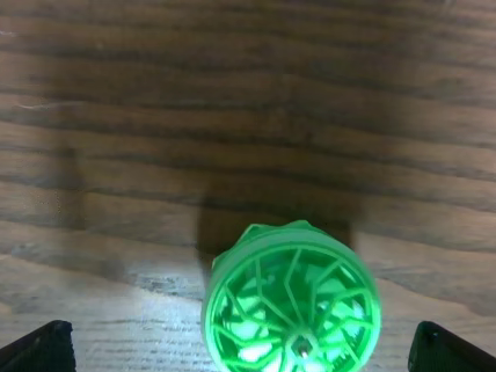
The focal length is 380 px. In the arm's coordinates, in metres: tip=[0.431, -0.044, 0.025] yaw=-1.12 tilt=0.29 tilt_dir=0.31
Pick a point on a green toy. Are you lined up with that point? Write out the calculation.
Green toy: pixel (292, 314)
Going straight down, the gripper lands at: (232, 327)
Error right in the picture ≈ 0.015 m
Error up in the picture ≈ 0.006 m
Picture right, in the arm's axes = (cos(yaw), sin(yaw)) = (cos(-1.12), sin(-1.12)) = (0.436, -0.900)
Picture up, in the arm's axes = (-sin(yaw), cos(yaw)) = (0.900, 0.436)
Move = error right × picture right + error up × picture up = 0.015 × (0.436, -0.900) + 0.006 × (0.900, 0.436) = (0.012, -0.011) m
New position = tip + move = (0.431, -0.044) + (0.012, -0.011) = (0.443, -0.055) m
Distance to move = √(0.012² + (-0.011)²) = 0.016 m
Lined up (within 0.02 m)? 0.016 < 0.02, so yes
